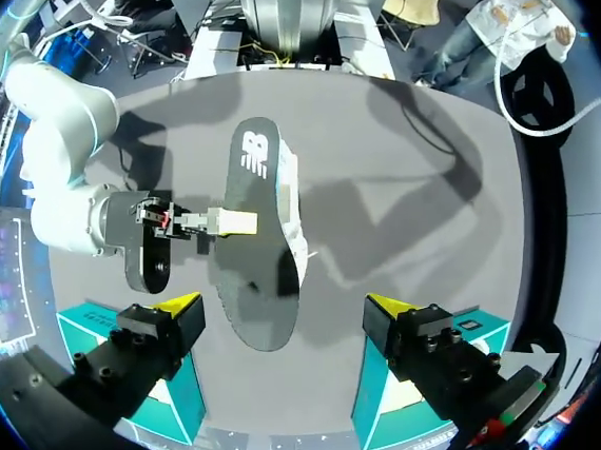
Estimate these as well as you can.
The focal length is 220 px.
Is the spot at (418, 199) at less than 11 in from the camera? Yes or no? No.
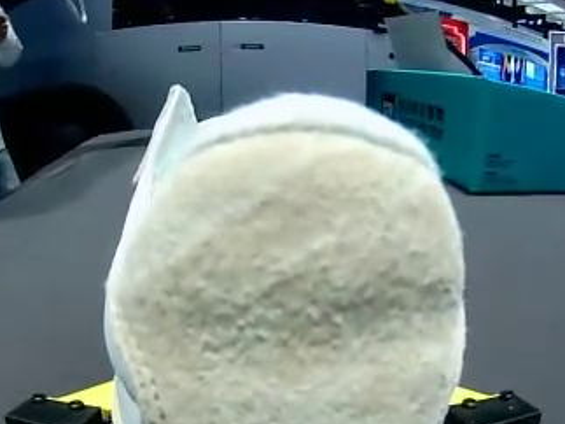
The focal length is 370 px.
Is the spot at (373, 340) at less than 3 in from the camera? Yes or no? Yes.
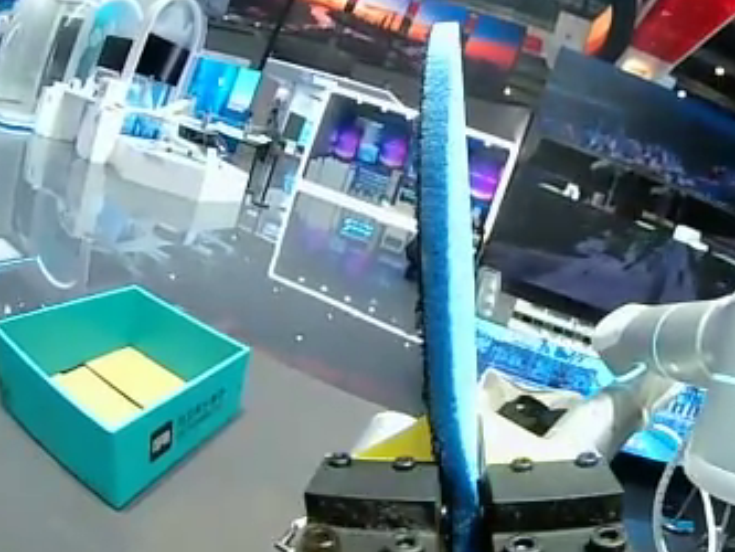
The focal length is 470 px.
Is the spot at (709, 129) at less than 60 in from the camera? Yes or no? No.
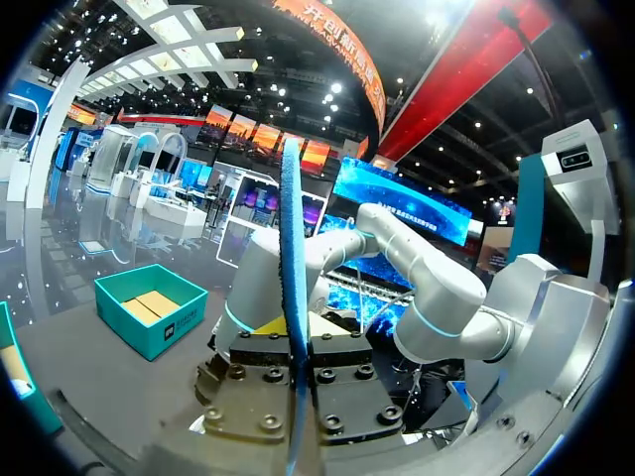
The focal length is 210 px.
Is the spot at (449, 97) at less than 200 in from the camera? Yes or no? Yes.
